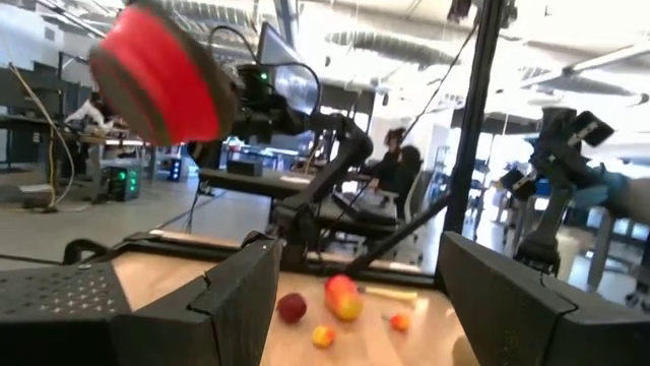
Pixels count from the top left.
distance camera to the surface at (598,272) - 360.2 centimeters.
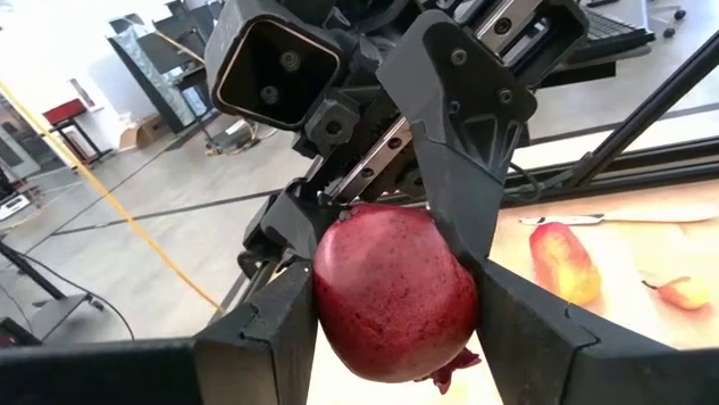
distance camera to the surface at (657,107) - 44.7 centimeters.
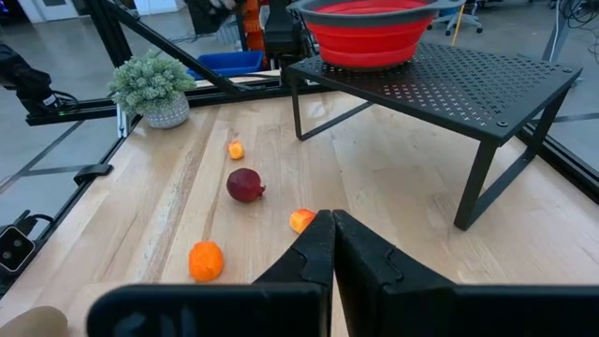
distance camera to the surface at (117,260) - 37.7 centimeters.
